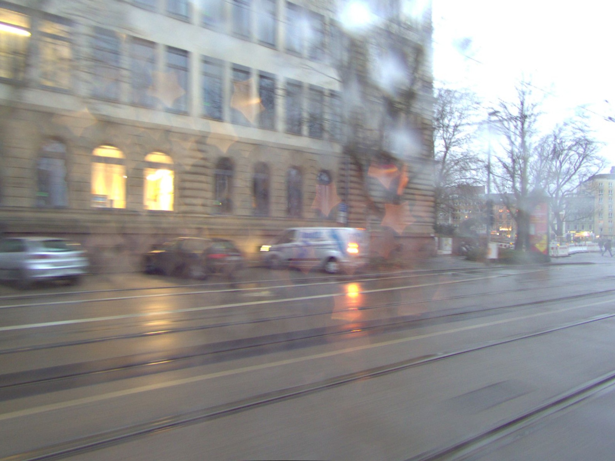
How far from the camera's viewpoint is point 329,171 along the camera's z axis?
24.0 m

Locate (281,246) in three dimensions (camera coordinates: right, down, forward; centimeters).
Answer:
(-122, 70, 1713)

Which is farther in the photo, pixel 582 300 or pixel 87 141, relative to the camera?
pixel 87 141

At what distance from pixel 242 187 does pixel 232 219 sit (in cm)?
182

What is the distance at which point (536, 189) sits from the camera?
25.9 metres

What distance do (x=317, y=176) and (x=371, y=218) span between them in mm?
4742

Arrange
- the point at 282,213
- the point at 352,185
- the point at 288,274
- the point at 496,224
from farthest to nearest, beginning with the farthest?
the point at 496,224
the point at 282,213
the point at 352,185
the point at 288,274

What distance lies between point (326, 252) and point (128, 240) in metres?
8.98

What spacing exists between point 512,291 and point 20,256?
44.6 feet

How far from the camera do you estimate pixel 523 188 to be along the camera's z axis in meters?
25.3

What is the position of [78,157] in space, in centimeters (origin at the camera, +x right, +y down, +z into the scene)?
(-989, -302, 1583)

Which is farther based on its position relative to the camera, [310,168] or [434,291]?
[310,168]

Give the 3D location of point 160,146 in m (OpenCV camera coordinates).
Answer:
(-7.13, -3.93, 18.05)

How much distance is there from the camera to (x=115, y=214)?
16700 mm

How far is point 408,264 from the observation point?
60.8 feet

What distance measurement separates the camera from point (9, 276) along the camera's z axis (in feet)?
33.7

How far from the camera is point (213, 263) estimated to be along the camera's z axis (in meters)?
12.7

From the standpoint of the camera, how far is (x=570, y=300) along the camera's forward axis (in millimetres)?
9131

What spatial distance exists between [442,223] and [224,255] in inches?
1089

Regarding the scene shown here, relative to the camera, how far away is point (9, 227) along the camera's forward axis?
1426 cm

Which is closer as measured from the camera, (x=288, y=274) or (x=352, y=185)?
(x=288, y=274)

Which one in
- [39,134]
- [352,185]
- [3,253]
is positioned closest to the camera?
[3,253]

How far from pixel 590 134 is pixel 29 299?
93.8ft
